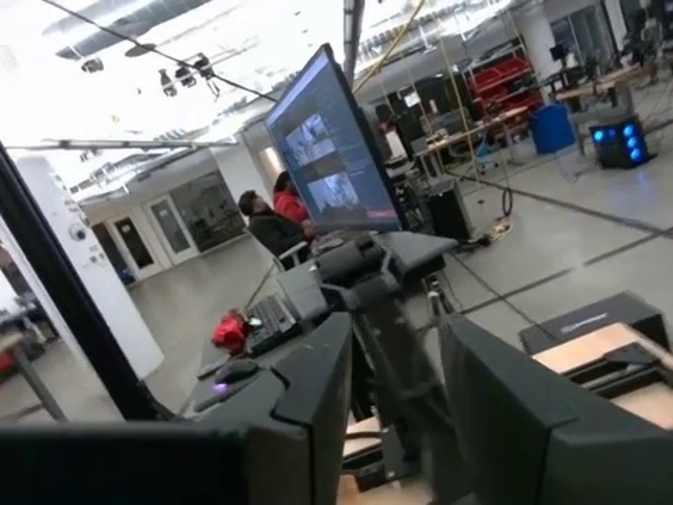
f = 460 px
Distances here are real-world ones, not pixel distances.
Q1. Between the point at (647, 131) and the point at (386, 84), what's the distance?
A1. roughly 302 cm

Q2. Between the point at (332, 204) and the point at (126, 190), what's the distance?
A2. roughly 469 cm

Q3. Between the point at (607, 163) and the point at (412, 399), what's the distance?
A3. roughly 548 cm

